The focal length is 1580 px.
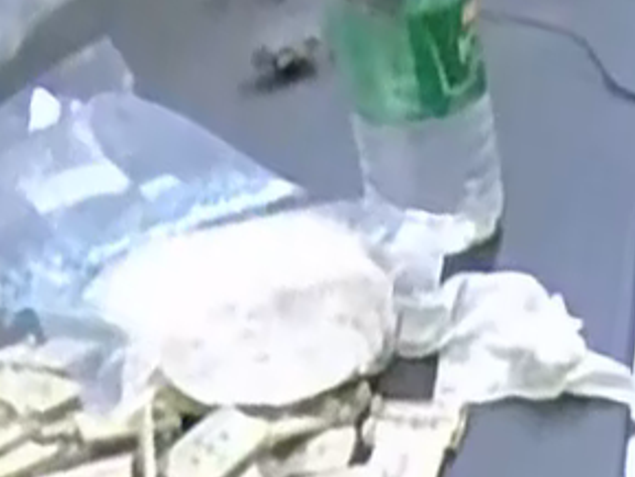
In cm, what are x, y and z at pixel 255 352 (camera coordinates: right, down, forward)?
(-2.4, 4.4, 61.2)

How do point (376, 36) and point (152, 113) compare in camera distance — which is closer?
point (376, 36)

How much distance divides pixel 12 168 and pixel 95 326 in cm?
23.0

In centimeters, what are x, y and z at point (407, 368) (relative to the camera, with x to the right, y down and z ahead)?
(3.6, 5.2, 63.1)

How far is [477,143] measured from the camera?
69.7 cm

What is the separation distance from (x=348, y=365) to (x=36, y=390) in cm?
12.4

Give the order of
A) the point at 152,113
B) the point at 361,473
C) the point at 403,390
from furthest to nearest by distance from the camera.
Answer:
the point at 152,113 → the point at 403,390 → the point at 361,473

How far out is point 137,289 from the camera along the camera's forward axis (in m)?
0.64

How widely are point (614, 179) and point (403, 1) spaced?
9.43 inches

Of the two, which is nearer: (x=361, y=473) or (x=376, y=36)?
(x=361, y=473)

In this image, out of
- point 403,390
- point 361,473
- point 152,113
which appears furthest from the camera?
point 152,113

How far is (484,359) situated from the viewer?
0.61 metres

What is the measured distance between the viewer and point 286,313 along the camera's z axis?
0.60 meters

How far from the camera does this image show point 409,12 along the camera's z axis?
2.165ft

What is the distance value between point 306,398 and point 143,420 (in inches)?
2.83

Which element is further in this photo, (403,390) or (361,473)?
(403,390)

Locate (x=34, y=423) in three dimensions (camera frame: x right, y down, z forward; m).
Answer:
(-0.107, 0.070, 0.607)

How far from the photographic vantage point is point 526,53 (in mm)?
809

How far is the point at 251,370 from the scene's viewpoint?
618 millimetres

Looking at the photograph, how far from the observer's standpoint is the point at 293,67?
0.88 meters

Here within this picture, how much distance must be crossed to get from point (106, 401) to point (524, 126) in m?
0.33

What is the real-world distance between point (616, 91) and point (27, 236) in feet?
1.01

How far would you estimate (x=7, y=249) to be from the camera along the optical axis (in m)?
0.76
